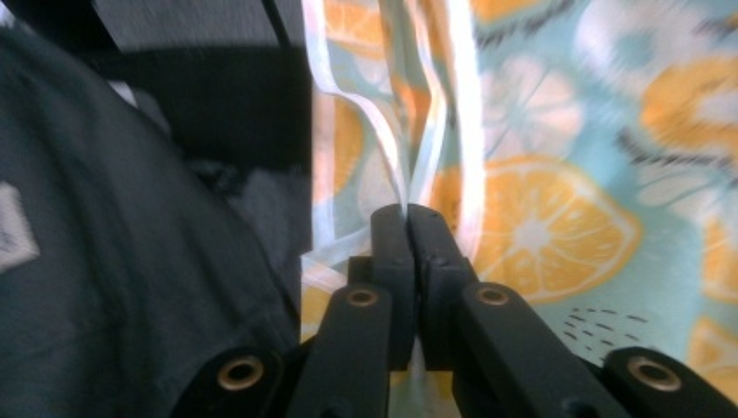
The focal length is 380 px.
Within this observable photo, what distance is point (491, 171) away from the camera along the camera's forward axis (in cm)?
12.5

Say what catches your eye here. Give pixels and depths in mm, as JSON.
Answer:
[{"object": "thin white ribbon handle", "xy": [395, 166], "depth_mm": 115}]

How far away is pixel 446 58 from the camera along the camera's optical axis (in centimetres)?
13.0

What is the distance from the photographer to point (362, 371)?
52 mm

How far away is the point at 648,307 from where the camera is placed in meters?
0.109

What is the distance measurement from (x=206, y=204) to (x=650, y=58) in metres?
0.198

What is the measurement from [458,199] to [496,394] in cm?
7.6

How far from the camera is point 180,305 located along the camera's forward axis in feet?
0.601

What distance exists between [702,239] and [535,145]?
5.4 cm

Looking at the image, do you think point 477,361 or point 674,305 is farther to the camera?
point 674,305

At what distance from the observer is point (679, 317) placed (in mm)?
107

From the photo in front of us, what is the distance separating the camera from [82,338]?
0.166m

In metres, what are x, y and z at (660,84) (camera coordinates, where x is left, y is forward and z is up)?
(-0.094, 0.121, 0.040)

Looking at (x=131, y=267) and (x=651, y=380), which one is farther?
(x=131, y=267)

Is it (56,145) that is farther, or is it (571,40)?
(56,145)

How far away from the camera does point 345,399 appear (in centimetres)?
4.8

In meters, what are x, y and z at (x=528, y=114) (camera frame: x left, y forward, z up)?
(-0.054, 0.127, 0.032)

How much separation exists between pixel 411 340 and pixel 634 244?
0.271ft
